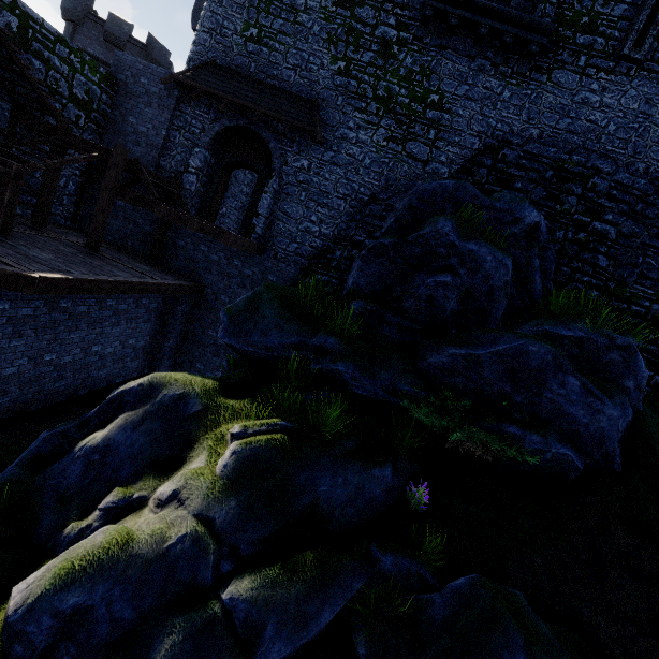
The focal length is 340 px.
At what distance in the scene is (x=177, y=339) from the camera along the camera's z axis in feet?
45.0

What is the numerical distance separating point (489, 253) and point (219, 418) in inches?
287

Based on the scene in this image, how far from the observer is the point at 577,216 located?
36.6 feet

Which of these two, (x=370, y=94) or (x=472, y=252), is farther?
(x=370, y=94)

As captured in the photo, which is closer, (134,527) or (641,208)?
(134,527)

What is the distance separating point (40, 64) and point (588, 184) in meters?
17.8

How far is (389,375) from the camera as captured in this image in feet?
25.5

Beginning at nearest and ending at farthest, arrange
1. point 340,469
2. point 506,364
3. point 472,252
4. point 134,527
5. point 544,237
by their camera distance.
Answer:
1. point 134,527
2. point 340,469
3. point 506,364
4. point 472,252
5. point 544,237

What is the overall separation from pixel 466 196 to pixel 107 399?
1022 cm

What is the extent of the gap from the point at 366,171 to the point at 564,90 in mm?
6773

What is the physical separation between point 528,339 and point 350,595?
595 centimetres

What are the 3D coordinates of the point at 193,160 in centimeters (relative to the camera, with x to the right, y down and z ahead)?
(-519, -645, 1309)

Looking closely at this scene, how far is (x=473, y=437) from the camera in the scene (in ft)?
21.5

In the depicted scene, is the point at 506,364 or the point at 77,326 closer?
the point at 506,364

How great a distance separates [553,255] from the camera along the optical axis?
10341 mm

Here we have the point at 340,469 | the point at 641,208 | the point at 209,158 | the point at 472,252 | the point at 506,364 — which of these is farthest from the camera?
the point at 209,158

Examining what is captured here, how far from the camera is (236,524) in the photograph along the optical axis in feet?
17.1

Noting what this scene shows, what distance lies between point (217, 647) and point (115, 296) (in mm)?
9131

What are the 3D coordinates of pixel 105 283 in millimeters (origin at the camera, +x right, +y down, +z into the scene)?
(-5668, -1154, 8637)

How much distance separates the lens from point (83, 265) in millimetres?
9069

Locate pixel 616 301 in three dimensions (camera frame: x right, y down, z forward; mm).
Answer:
(9126, -905, 11030)

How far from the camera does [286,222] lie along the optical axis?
13.1 metres

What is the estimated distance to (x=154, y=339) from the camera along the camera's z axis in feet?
42.8
